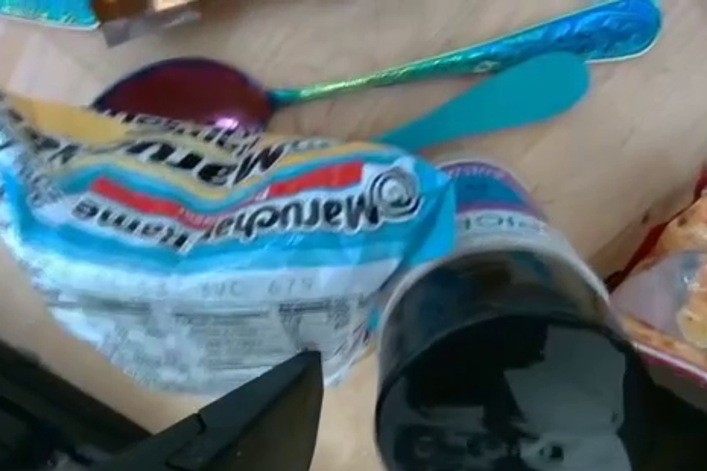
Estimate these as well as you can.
Q: I want to know how far the dark-capped jar at (505,386) is from the camera.
A: Looks like 75 millimetres.
Q: The dark-capped jar at (505,386) sideways from the fingers: how far?
A: Roughly 5 millimetres right.
